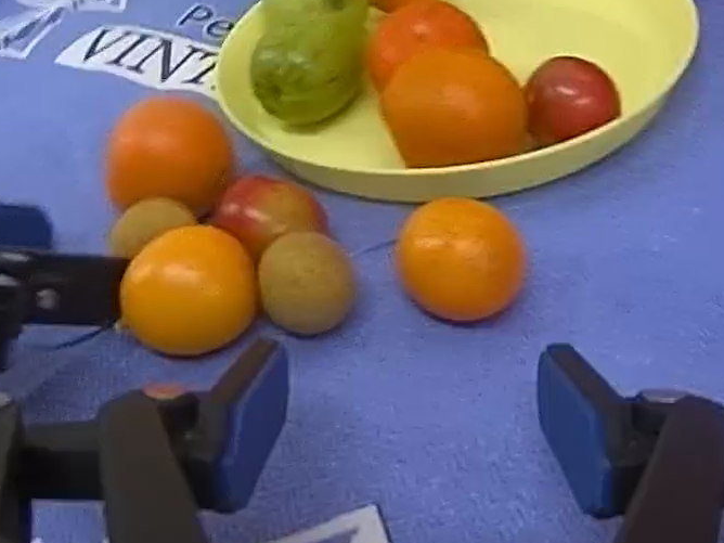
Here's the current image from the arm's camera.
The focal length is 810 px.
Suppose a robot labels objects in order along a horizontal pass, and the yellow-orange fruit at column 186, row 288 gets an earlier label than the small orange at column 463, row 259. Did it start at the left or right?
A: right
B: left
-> B
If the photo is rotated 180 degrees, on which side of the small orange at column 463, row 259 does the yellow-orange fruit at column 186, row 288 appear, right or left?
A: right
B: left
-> A
